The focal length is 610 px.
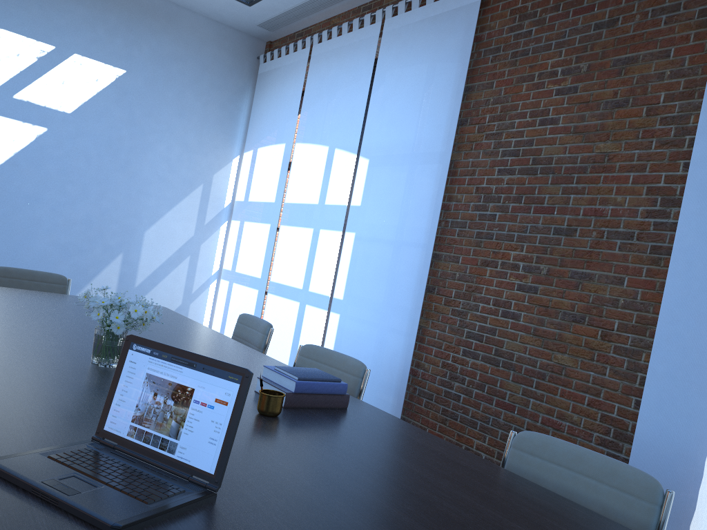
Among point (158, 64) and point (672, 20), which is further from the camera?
point (158, 64)

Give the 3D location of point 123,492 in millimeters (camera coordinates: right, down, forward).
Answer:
(-457, 404, 1219)

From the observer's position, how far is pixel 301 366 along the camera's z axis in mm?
3244

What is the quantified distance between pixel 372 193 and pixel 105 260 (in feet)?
11.3

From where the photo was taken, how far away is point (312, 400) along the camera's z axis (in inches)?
90.2

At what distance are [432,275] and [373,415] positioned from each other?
254 cm

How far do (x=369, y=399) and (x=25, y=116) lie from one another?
464 centimetres

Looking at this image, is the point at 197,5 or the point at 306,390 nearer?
the point at 306,390

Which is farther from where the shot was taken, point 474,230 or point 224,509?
point 474,230

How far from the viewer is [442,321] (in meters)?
4.63

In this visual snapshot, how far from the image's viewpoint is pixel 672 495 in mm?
1742

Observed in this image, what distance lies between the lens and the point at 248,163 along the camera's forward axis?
24.8 feet

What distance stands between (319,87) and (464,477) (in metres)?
5.38

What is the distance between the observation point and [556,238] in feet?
12.8

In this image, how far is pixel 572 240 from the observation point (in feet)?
12.5

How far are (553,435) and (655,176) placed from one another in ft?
5.36

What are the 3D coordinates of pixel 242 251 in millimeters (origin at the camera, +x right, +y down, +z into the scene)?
(-1333, -456, 7358)

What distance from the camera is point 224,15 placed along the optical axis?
7.16 metres

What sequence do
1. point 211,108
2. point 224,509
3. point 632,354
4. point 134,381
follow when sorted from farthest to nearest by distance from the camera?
point 211,108
point 632,354
point 134,381
point 224,509

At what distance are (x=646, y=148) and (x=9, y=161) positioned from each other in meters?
5.98

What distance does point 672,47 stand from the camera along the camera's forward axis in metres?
3.46

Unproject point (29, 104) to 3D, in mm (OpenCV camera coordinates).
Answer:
(-3377, -1927, 6373)

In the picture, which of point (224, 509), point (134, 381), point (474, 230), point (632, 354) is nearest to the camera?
point (224, 509)
